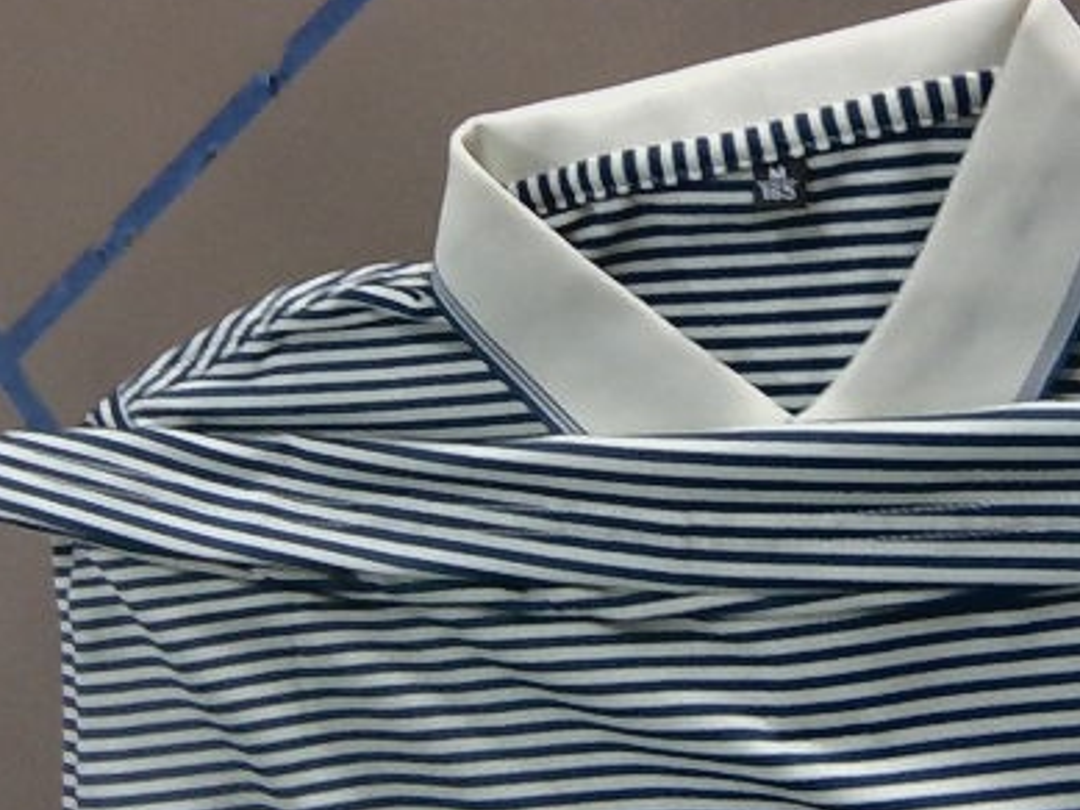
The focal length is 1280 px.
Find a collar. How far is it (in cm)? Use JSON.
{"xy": [981, 317], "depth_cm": 31.4}
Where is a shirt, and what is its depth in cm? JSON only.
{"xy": [909, 478], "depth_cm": 31.3}
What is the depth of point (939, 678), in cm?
31.7
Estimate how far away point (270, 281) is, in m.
0.378
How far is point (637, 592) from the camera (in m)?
0.331
